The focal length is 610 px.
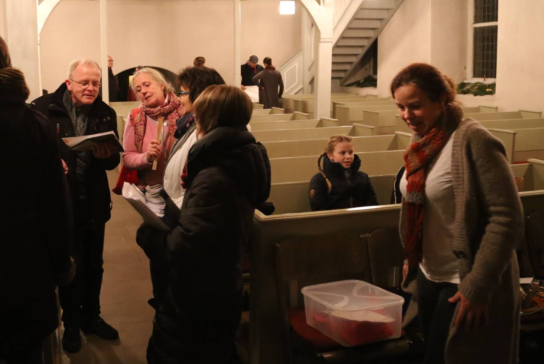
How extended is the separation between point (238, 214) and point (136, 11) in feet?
50.1

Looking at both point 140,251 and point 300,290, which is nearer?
point 300,290

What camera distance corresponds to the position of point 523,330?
290 centimetres

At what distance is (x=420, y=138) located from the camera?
2.09 metres

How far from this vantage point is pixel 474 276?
1.88 metres

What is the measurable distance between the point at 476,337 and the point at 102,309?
293 centimetres

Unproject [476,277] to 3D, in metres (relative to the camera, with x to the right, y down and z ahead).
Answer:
(0.63, 0.29, 1.87)

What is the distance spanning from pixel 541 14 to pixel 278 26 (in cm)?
927

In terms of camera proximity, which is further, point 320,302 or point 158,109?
point 158,109

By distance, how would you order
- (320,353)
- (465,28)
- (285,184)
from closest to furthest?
(320,353) < (285,184) < (465,28)

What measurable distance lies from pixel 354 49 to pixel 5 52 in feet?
43.6

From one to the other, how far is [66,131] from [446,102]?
2.16 meters

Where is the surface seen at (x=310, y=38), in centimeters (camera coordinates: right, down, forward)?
(101, -377, 1603)

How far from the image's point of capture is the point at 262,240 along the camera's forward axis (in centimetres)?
312

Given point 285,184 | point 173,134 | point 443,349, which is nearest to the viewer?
point 443,349

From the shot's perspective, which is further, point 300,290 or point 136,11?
point 136,11

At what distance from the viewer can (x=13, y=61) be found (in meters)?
5.18

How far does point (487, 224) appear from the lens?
75.8 inches

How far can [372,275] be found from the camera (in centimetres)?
318

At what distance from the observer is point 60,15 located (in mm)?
15633

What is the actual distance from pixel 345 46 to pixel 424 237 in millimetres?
12965

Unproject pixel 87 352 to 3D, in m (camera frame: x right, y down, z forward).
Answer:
(-1.07, 0.98, 3.53)

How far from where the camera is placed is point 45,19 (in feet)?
29.9
